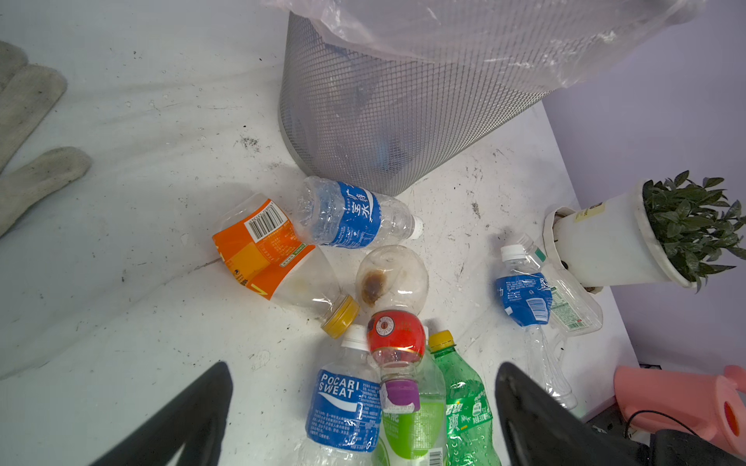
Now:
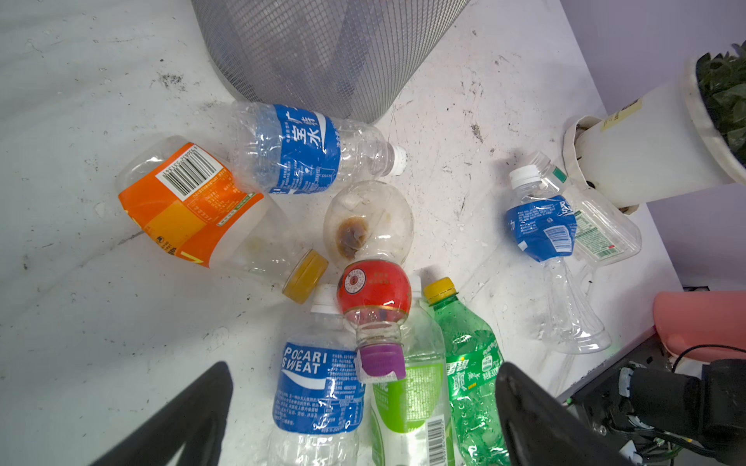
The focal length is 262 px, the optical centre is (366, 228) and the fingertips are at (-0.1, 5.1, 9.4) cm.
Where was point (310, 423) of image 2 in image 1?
[343, 439]
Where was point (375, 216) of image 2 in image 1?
[395, 272]
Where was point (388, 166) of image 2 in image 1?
[410, 233]
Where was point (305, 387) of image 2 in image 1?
[340, 408]
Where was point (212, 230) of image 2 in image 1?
[276, 269]
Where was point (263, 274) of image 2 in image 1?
[304, 309]
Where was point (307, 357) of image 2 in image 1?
[343, 384]
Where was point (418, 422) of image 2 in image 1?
[422, 451]
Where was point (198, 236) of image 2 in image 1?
[265, 272]
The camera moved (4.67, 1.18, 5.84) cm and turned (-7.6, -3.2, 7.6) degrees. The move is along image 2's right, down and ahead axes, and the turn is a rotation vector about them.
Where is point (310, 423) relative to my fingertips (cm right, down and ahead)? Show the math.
Match in image 1: (343, 439)
Lens distortion: small
Without the rotation = (343, 439) rotated by (7.6, 3.2, -7.6) degrees = (382, 387)
Shift in x = 382 − 310 = 72 px
Pixels from centre = 382 − 366 = 16 px
Depth = (focal length × move right − pixels from centre × move ahead) / shift = (262 × 4.67 − 16 × 5.84) / 72 = (1223.54 − 93.44) / 72 = 1130.1 / 72 = 15.7 cm
Right of the camera ≈ -3.3 cm
Down from the camera ≈ 10.9 cm
From the fingertips = (right, down, depth) − fingertips = (-3.3, 10.9, 15.7) − (-0.1, 5.1, 9.4) = (-3.2, 5.8, 6.3) cm
Is that point where the fingertips would close? no
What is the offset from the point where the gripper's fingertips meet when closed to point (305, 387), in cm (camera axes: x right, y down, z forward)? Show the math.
Match in image 1: (340, 408)
Lens distortion: small
Without the rotation = (340, 408) rotated by (7.6, 3.2, -7.6) degrees = (376, 361)
Shift in x = 376 − 305 = 71 px
Pixels from centre = 376 − 366 = 10 px
Depth = (focal length × move right − pixels from centre × move ahead) / shift = (262 × 4.67 − 10 × 5.84) / 71 = (1223.54 − 58.4) / 71 = 1165.14 / 71 = 16.4 cm
Right of the camera ≈ -3.8 cm
Down from the camera ≈ 9.3 cm
From the fingertips = (right, down, depth) − fingertips = (-3.8, 9.3, 16.4) − (-0.1, 5.1, 9.4) = (-3.7, 4.2, 7.0) cm
Is that point where the fingertips would close? no
